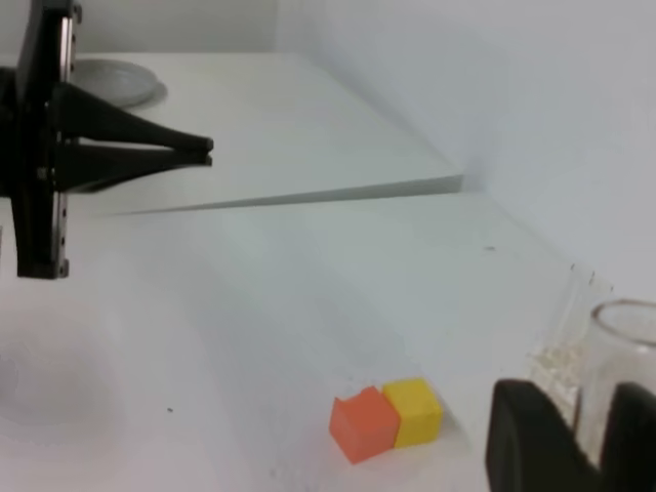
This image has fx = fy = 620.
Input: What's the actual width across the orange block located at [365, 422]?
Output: About 2 inches.
